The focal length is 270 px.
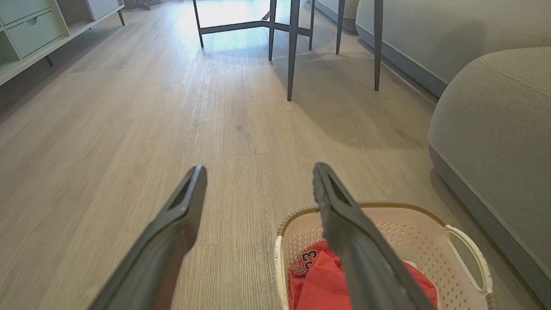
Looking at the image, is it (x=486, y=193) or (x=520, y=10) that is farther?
(x=520, y=10)

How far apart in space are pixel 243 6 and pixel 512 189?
2.55 m

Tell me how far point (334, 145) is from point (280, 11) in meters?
1.53

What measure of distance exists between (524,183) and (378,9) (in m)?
0.84

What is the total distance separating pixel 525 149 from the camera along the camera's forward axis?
0.45 meters

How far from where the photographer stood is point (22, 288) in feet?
1.83

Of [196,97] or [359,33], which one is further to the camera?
[359,33]

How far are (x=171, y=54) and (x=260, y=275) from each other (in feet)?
4.94

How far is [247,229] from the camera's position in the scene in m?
0.65

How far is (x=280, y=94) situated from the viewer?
1.17m

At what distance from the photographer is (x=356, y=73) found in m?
1.30

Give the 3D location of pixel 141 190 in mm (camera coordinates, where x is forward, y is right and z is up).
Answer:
(767, -393, -102)

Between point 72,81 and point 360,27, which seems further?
point 360,27

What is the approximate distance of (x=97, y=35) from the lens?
2037 millimetres

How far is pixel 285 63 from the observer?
1438mm

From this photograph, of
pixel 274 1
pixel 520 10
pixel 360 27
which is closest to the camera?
pixel 520 10

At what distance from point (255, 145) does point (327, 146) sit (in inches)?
9.38

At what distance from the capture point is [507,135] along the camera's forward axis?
0.48 metres

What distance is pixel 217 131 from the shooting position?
0.97m

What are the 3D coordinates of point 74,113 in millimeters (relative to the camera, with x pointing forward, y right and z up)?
(1117, -888, 181)

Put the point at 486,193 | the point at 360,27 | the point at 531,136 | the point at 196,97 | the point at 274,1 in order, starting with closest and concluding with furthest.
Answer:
the point at 531,136, the point at 486,193, the point at 196,97, the point at 274,1, the point at 360,27

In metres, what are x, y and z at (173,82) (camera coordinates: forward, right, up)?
(1.313, -0.522, 0.372)

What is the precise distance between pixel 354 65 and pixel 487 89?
92.5 cm
